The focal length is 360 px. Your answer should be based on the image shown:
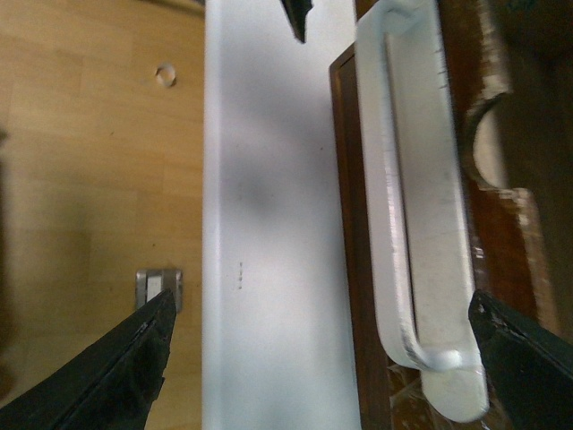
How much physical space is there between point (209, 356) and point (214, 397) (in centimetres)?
2.8

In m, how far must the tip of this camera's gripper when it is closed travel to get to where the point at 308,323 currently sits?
0.21

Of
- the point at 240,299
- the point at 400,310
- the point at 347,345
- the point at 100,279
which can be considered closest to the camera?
the point at 400,310

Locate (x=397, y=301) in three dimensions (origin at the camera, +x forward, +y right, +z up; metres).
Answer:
(0.136, 0.042, -0.031)

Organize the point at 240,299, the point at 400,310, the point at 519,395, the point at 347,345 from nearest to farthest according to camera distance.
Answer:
1. the point at 519,395
2. the point at 400,310
3. the point at 240,299
4. the point at 347,345

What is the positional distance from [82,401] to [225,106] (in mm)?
273

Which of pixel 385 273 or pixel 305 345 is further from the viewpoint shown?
pixel 305 345

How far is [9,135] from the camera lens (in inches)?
34.16

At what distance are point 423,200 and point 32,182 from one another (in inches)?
39.15

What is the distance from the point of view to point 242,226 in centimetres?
28.8

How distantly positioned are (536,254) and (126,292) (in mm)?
952

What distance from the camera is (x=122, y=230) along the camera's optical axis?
3.088 ft

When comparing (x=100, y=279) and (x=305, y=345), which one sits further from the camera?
(x=100, y=279)

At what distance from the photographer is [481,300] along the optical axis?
0.10m

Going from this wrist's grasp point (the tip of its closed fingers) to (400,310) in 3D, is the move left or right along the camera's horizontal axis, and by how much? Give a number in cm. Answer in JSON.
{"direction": "right", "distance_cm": 3.5}

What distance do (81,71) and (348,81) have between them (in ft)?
3.04

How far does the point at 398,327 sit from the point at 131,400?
0.311 feet

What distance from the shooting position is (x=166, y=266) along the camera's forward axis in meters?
0.98

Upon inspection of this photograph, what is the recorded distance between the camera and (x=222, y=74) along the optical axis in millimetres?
309

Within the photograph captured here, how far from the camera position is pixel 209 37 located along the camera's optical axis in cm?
31.7

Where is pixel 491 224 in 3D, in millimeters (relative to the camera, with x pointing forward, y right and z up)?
(141, 81, -2)

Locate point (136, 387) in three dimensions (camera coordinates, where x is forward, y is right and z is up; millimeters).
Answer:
(80, -34, -38)

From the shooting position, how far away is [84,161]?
3.058 feet

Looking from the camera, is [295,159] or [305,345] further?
[295,159]

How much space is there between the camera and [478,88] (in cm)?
15.0

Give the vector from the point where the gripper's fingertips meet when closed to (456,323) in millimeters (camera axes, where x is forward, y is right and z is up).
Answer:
(43, 61, -20)

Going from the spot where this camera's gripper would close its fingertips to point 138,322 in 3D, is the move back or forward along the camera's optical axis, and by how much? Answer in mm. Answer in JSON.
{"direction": "back", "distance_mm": 17}
